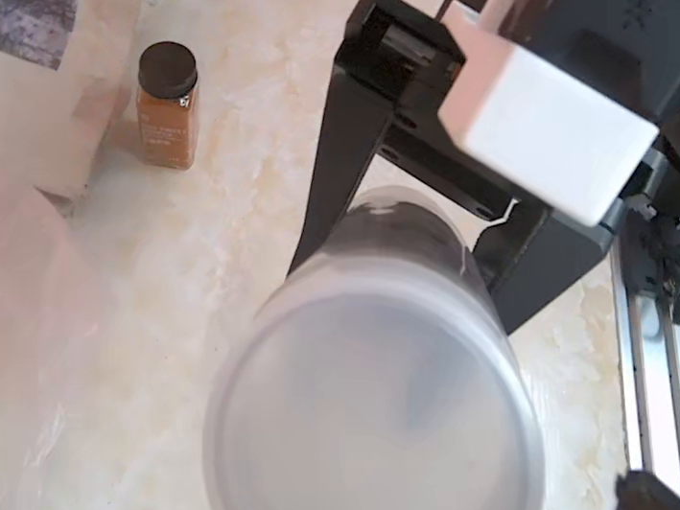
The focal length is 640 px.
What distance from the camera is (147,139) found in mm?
498

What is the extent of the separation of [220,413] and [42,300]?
0.515 ft

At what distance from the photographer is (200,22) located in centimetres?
60.5

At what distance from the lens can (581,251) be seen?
0.605ft

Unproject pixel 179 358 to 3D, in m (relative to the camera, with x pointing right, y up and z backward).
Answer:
(-0.117, -0.066, -0.477)

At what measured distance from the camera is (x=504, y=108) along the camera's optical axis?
0.12 meters

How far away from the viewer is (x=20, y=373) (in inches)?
8.92

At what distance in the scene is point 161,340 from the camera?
47.9 cm

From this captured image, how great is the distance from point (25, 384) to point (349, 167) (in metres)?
0.14

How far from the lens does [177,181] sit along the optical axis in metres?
0.53

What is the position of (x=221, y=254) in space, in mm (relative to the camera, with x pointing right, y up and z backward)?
(-96, 3, -514)

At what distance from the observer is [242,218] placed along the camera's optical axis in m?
0.53

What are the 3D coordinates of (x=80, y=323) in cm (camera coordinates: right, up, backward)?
(-10.2, -2.3, -25.3)

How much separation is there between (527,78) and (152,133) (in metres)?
0.41

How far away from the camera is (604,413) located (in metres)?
0.53
